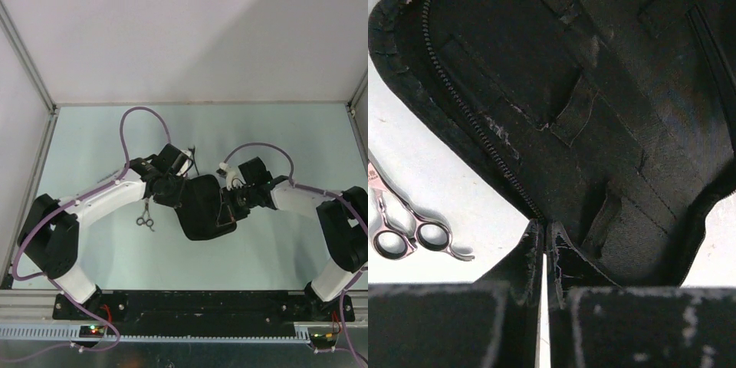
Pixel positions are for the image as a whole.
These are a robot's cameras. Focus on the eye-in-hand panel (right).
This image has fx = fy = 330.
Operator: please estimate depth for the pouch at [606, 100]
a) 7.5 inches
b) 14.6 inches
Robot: a
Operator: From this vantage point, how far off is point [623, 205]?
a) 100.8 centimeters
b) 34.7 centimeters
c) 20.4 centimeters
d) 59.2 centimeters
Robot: c
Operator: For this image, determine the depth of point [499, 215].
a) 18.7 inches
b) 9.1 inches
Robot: b
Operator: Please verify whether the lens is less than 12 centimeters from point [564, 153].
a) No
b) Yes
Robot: a
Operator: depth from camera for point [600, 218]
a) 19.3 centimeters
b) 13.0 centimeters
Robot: a
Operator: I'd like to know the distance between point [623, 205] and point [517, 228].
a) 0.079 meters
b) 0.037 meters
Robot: a
